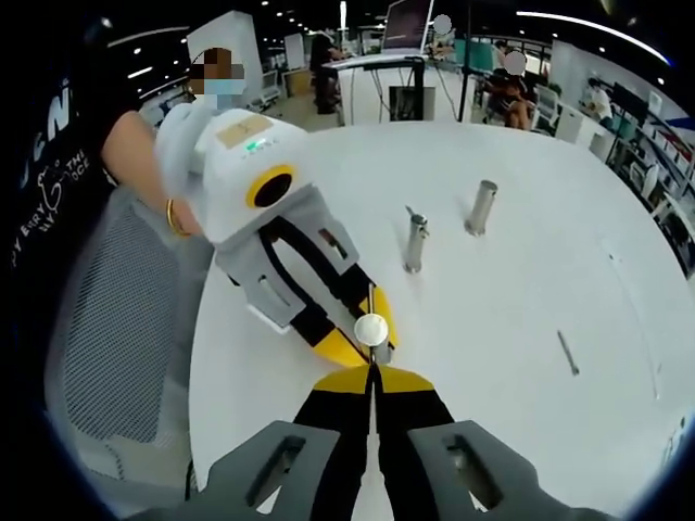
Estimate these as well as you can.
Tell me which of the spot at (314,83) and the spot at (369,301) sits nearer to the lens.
the spot at (369,301)
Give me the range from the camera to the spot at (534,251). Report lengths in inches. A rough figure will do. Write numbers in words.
nine inches
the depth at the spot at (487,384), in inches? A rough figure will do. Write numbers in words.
six inches
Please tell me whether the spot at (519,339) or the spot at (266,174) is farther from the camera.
the spot at (519,339)
